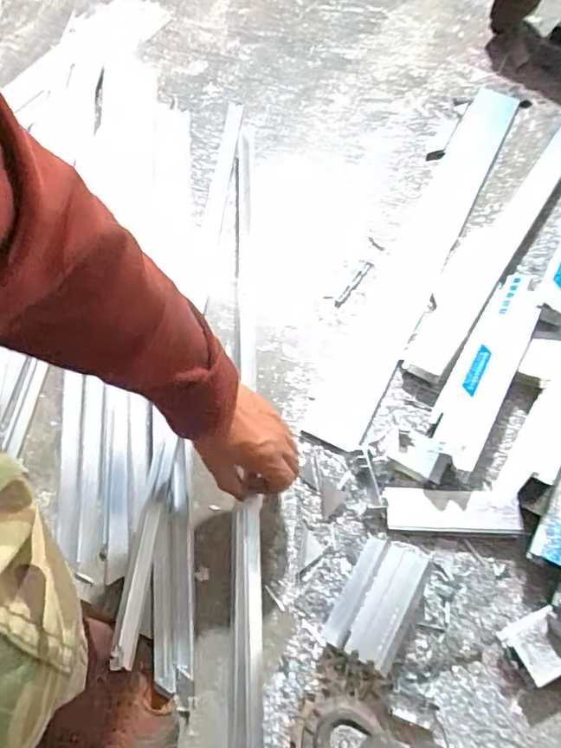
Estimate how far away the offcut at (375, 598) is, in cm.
52.5
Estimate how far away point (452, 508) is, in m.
0.57
